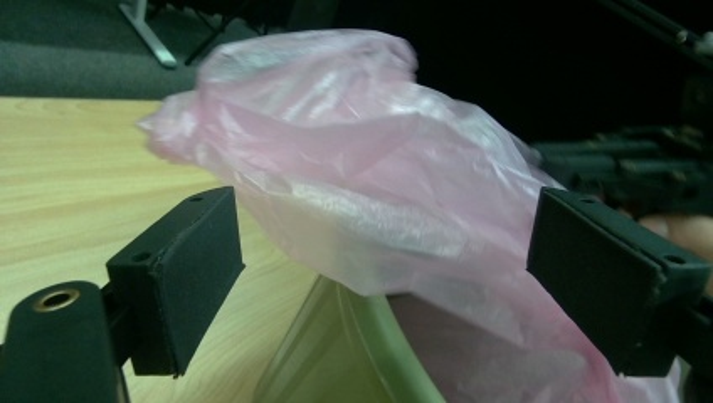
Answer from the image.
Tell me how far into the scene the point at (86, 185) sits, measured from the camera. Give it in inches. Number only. 12.5
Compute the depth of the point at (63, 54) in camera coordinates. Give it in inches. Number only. 54.2
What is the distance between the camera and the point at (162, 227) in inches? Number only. 3.0
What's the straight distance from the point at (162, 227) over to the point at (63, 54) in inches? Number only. 70.1
